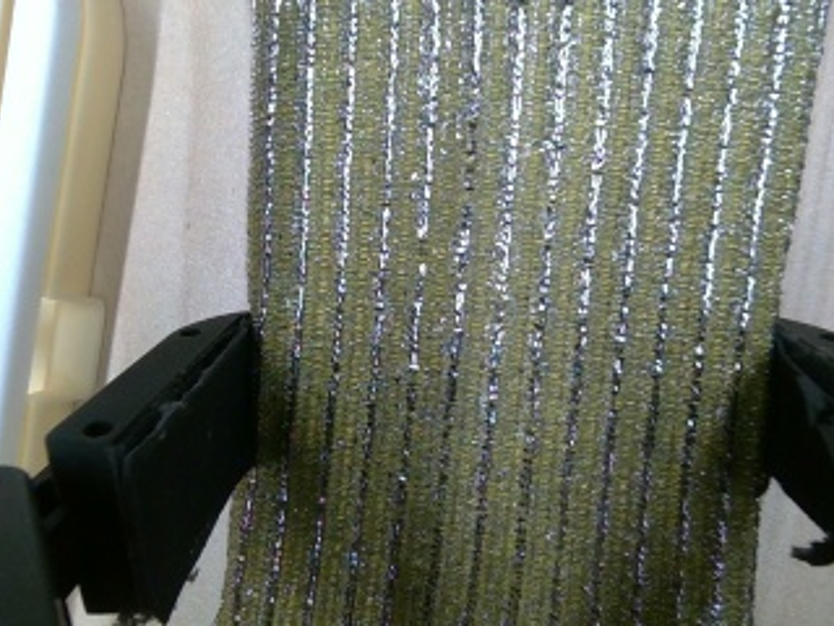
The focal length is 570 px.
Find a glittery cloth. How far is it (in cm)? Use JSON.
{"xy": [530, 157], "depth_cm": 7.9}
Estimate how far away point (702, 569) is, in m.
0.08
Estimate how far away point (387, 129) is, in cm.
8.0
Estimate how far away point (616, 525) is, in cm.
8.3
